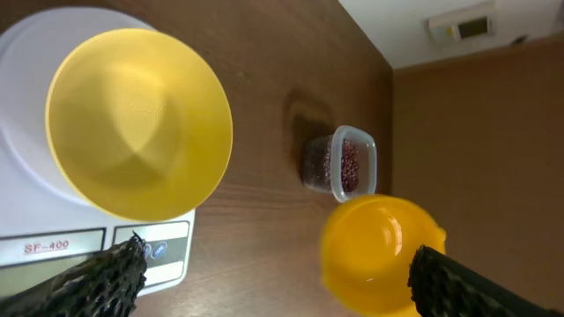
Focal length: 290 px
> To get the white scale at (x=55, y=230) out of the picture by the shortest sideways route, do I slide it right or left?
left
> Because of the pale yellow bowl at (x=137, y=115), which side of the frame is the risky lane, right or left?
left
